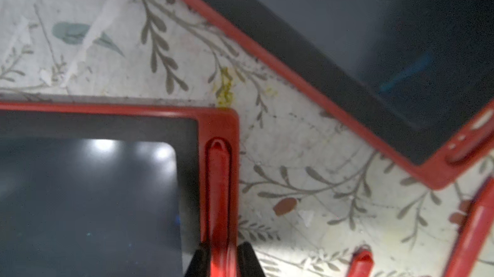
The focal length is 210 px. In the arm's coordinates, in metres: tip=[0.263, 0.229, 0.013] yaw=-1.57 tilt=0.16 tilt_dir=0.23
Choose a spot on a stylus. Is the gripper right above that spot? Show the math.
Stylus: pixel (219, 197)
Where the gripper would land: (228, 254)
Gap right in the image ≈ -0.003 m
Gap up in the image ≈ 0.028 m
Image right, in the arm's axes = (cos(yaw), sin(yaw)) = (cos(-1.57), sin(-1.57)) = (0.001, -1.000)
Image up, in the arm's axes = (-sin(yaw), cos(yaw)) = (1.000, 0.001)
Move = gap right × image right + gap up × image up = -0.003 × (0.001, -1.000) + 0.028 × (1.000, 0.001) = (0.028, 0.003) m
New position = tip + move = (0.263, 0.229) + (0.028, 0.003) = (0.291, 0.232) m
Length of the move = √(0.028² + 0.003²) = 0.028 m
Lined up (within 0.02 m)? 0.028 ≥ 0.02, so no
